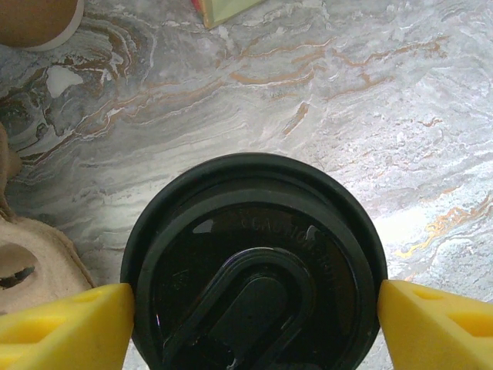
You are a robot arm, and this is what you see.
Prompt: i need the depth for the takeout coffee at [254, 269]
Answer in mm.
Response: Approximately 88 mm.

